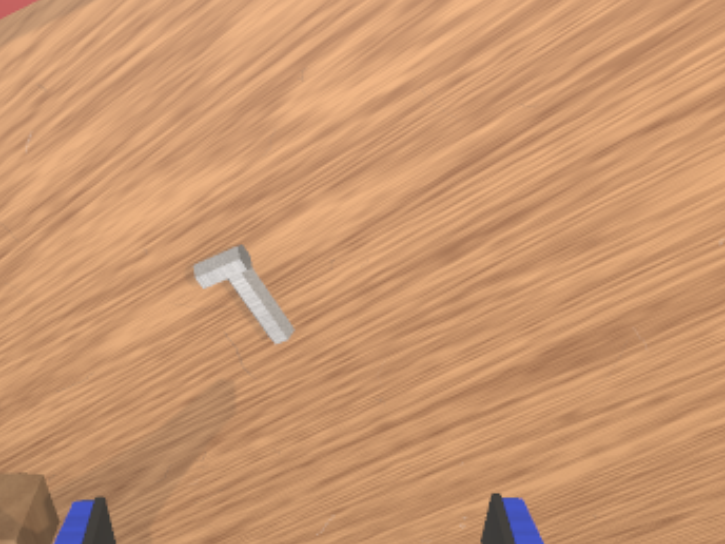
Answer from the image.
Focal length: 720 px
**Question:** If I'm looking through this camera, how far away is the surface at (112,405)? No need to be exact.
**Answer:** 10 in

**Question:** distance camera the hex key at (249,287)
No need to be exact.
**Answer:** 8 in

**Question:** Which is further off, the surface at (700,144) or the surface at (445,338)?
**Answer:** The surface at (445,338)

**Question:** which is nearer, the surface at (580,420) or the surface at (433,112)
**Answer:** The surface at (433,112)

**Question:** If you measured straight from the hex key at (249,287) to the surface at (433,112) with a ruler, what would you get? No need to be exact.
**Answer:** 3 in

